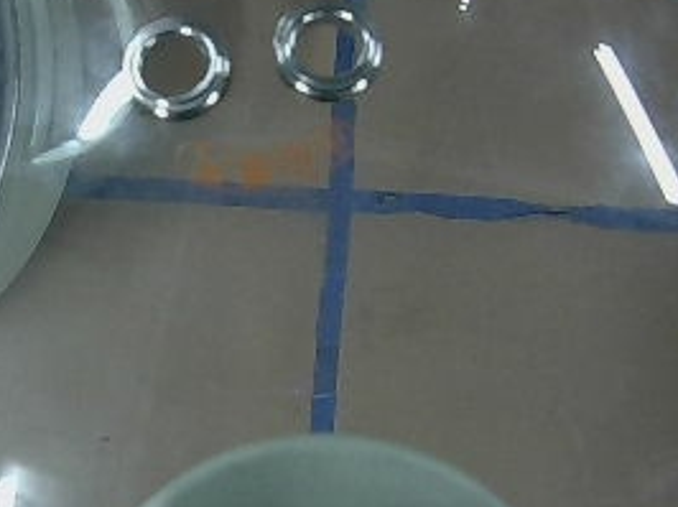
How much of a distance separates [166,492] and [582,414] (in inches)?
14.75

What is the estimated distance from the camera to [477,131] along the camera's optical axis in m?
0.49

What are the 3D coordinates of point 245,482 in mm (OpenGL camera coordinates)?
(-12, -30, -155)

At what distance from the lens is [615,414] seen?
51.0 centimetres

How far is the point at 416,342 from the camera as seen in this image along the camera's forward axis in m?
0.50

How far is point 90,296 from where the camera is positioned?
0.49 metres

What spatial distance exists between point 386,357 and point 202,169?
4.37 inches

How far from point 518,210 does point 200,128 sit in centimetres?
13.7

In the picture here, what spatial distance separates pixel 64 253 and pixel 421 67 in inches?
6.54

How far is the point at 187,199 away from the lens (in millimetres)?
489

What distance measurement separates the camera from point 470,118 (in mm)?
490

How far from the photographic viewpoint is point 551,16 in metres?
0.46

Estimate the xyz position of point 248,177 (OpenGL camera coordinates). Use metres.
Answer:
(-0.038, 0.032, -0.490)

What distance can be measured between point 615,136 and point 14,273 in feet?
0.82

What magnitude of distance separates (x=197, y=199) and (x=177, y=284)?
0.120 feet

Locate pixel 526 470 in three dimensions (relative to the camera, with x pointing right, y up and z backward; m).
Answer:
(0.079, -0.092, -0.510)

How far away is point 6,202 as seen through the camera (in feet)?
1.25

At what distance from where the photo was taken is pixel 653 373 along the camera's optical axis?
0.51 meters
